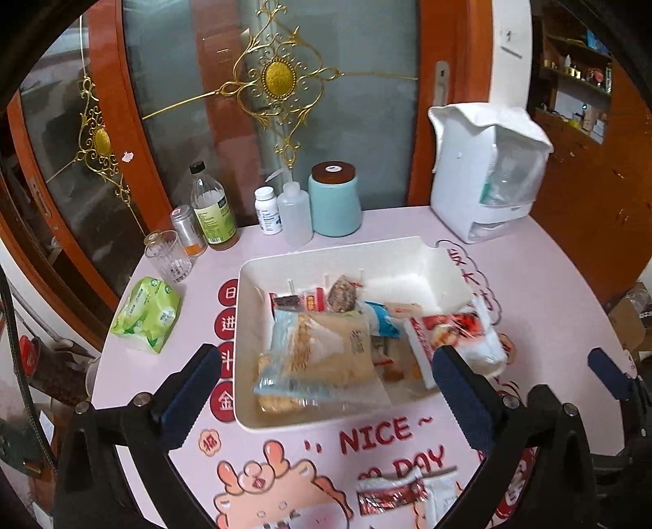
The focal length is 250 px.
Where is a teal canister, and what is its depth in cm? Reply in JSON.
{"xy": [336, 208], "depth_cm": 47.1}
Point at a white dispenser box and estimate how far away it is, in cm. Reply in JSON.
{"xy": [492, 151], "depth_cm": 31.9}
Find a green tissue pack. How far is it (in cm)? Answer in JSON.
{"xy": [146, 318], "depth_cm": 35.8}
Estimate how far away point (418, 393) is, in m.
0.277
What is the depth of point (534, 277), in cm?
41.5
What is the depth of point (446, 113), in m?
0.379
